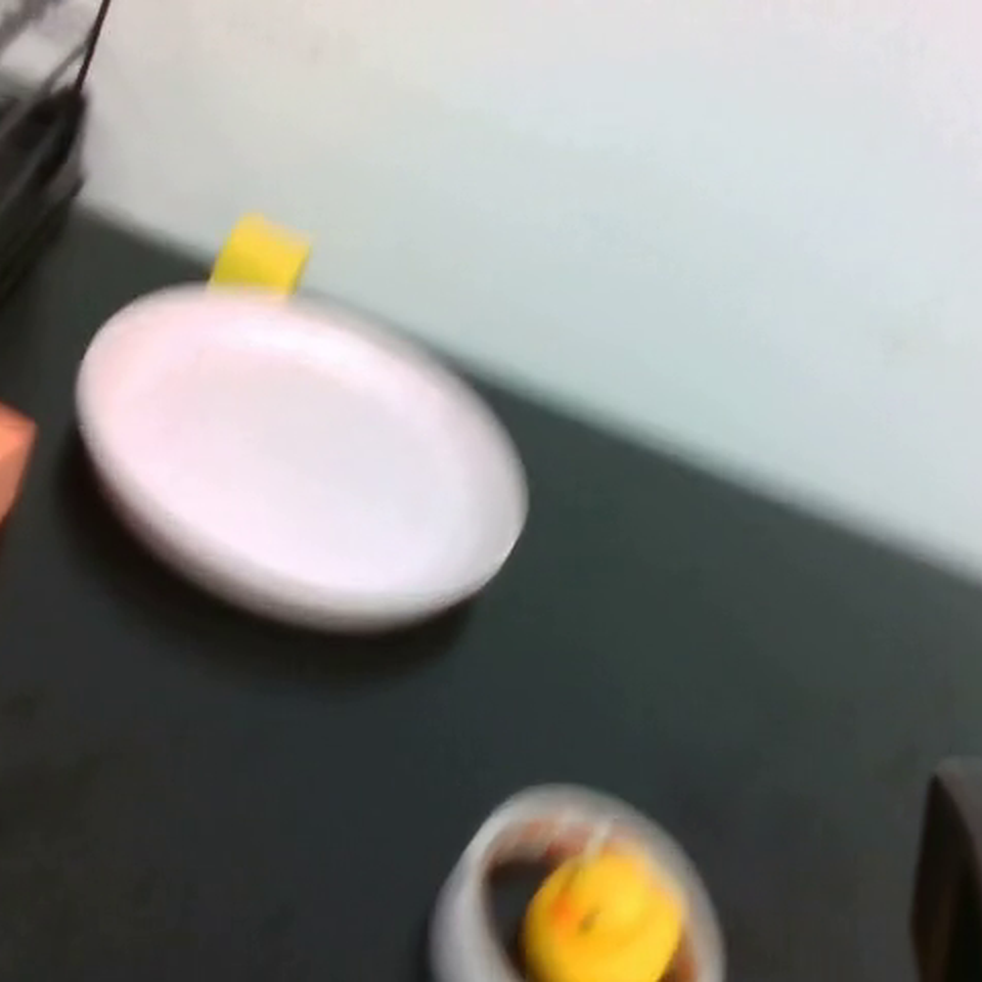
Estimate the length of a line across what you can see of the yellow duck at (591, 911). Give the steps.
Physical size ≈ 5.3 cm
Edge pixels: (526, 911), (682, 911)
Size in the image = 682 − 526 = 156 px
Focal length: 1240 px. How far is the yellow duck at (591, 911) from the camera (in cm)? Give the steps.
Depth = focal length × physical size / size in the image = 1240 × 5.3 / 156 = 42.1 cm
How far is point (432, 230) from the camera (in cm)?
65.3
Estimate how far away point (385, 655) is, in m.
0.49
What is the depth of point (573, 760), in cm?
49.8
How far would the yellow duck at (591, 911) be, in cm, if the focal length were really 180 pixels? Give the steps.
Depth = focal length × physical size / size in the image = 180 × 5.3 / 156 = 6.1 cm
